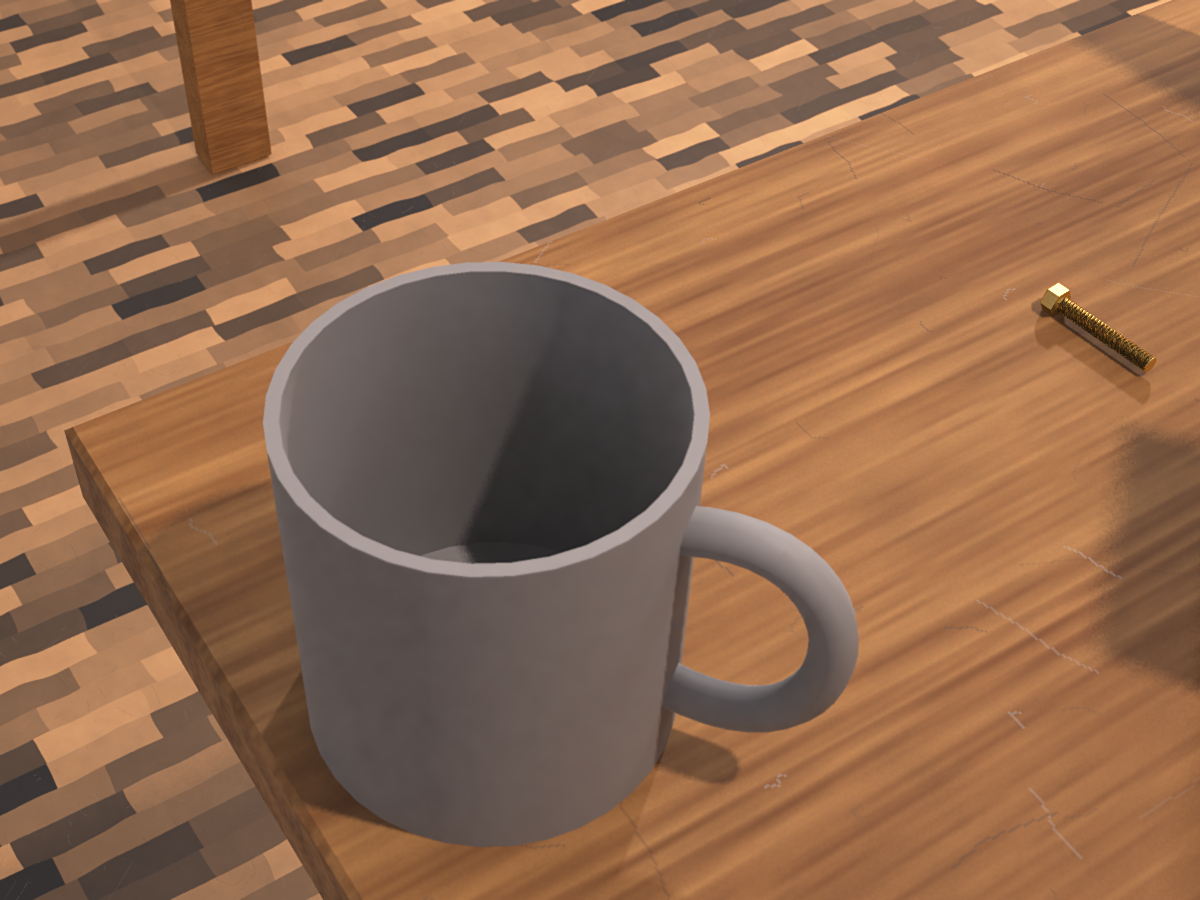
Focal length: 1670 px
Taking the mug at (511, 471) as the closer one, how much farther is the bolt at (1094, 326)? Roughly is fine.

0.08 metres

Tell me the distance from the viewpoint to point (543, 819). Roughly is fine.

0.35 metres

Which is closer: point (678, 420), point (869, 126)?

Point (678, 420)

What's the distance from my viewpoint to point (634, 343)? Roughly is fine.

0.34 metres

Please tell me the depth of point (144, 889) as seen from the camera. Roughly is fine.

1.21 metres

How far away from the viewer does point (171, 451) sit? Roughly is fine.

0.43 metres

Estimate depth: point (355, 309). Roughly is fine.

0.34 metres

